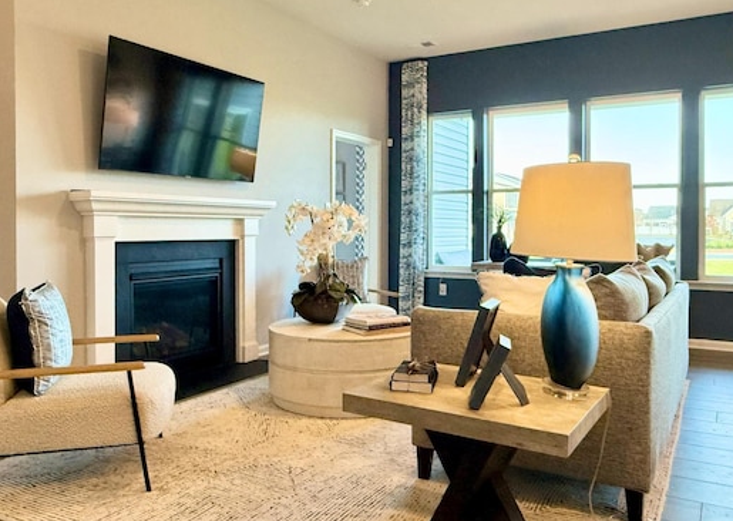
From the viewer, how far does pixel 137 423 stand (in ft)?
7.82

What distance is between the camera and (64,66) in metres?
3.53

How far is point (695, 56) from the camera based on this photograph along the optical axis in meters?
5.23

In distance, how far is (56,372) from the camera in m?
2.28

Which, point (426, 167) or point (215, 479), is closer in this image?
point (215, 479)

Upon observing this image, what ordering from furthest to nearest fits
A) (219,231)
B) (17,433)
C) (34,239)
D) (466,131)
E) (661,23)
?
1. (466,131)
2. (661,23)
3. (219,231)
4. (34,239)
5. (17,433)

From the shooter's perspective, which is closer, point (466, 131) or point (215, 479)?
point (215, 479)

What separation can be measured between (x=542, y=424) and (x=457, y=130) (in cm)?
537

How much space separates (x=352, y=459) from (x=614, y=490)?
113cm

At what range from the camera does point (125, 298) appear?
386cm

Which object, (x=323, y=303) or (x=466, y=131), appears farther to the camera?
(x=466, y=131)

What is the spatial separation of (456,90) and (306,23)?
188cm

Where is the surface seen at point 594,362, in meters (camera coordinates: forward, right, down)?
(1.87, 0.74, 0.33)

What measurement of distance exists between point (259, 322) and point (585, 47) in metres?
4.11

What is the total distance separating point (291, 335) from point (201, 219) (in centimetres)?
144

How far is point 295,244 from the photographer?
536 centimetres

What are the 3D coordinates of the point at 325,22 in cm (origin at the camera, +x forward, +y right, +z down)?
(542, -38, -220)

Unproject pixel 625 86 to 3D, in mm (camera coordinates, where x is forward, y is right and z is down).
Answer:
(5542, 2485, -1672)

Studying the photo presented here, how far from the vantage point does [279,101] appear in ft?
16.8

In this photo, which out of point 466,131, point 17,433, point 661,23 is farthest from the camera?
point 466,131

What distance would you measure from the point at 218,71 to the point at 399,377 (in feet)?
10.7

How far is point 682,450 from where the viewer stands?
280 cm

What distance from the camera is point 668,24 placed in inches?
210
